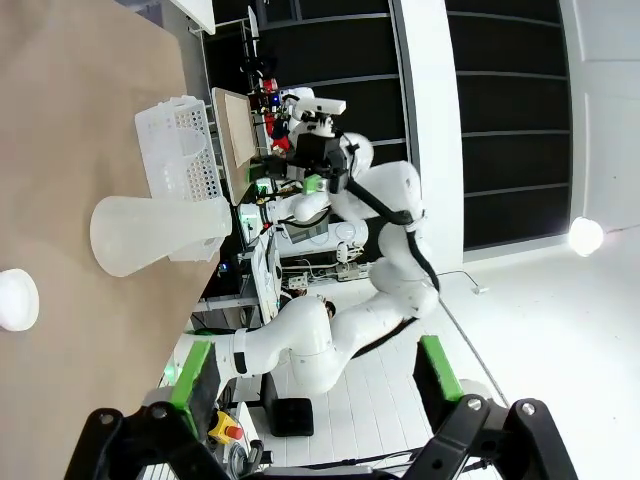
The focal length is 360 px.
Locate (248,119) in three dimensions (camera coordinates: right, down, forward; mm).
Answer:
(-505, -909, 2453)

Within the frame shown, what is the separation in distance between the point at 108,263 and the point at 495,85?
194.88 inches

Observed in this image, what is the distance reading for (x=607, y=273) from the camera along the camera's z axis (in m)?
3.929

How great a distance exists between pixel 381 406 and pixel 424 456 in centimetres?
338.8

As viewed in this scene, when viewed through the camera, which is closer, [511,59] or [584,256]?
[511,59]

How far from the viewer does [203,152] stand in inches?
28.78

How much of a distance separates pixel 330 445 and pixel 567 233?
16.086ft

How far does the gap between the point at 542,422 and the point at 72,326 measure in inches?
15.64

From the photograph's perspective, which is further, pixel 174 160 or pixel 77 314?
pixel 174 160

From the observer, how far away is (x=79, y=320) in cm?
32.7

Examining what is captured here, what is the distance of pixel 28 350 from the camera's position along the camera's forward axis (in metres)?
0.236

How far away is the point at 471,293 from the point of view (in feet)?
14.246

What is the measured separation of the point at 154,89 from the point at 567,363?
3.892m

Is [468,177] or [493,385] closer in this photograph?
[493,385]

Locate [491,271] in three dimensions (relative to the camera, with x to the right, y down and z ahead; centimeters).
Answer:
(242.7, 35.3, 469.1)

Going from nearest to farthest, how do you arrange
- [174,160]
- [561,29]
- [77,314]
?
[77,314]
[174,160]
[561,29]

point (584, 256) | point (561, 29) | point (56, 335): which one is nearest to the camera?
point (56, 335)

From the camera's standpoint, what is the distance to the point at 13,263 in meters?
0.236

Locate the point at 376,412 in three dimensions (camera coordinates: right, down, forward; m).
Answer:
(0.524, 1.515, 3.036)

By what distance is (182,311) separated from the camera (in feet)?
2.067

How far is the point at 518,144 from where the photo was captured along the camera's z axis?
4380 mm

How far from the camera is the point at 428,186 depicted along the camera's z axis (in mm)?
4621

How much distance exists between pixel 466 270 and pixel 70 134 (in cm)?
516.9
